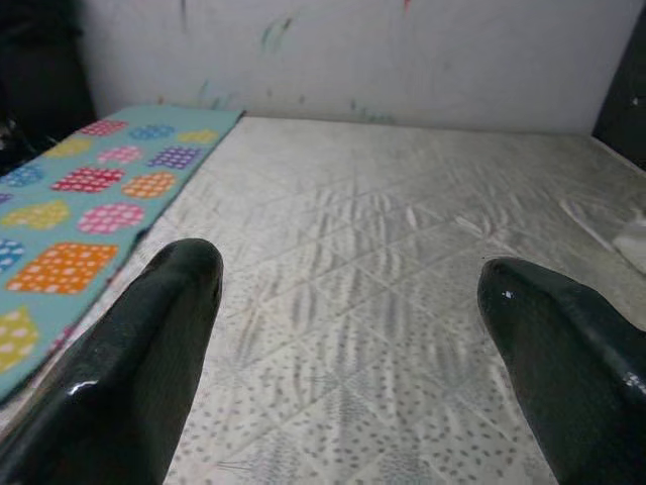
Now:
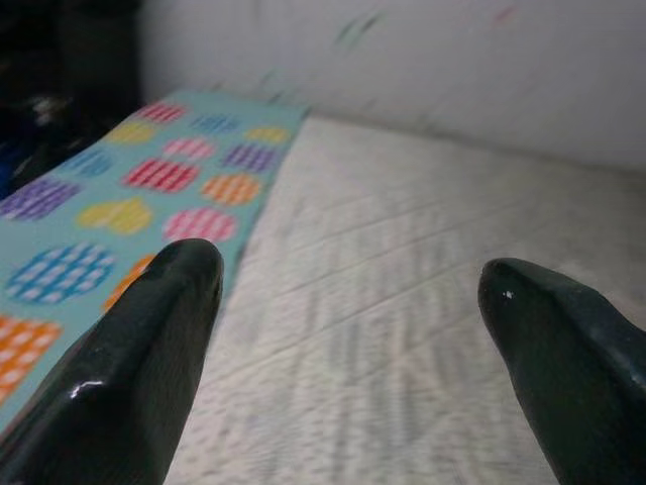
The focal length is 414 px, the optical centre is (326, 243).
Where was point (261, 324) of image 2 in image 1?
hidden
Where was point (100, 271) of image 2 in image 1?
[10, 259]
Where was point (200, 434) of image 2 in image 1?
hidden
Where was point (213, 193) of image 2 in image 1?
[132, 190]
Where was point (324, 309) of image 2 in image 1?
hidden
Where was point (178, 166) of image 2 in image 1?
[106, 170]
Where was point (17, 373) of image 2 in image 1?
out of view
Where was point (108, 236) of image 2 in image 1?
[25, 233]
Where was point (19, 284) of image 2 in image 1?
out of view
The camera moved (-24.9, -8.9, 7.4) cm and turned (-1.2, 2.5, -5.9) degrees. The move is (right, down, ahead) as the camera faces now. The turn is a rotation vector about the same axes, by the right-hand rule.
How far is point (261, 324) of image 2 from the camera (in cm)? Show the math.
Same point in image 1: hidden, so can't triangulate
Depth by eye ≈ 60.8 cm
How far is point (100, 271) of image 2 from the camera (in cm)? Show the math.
Same point in image 1: (10, 259)
Lens distortion: small
Without the rotation = (10, 259) rotated by (1.2, -2.5, 5.9) degrees = (-19, 216)
Parallax in x = -19 - 100 = -119 px
Pixels from centre = -19 - 326 = -345 px
Depth = (focal length * move right - pixels from centre * move ahead) / parallax = (414 * (-24.9) - (-345) * 7.4) / (-119) = (-10308.6 - (-2553)) / (-119) = -7755.6 / (-119) = 65.2 cm
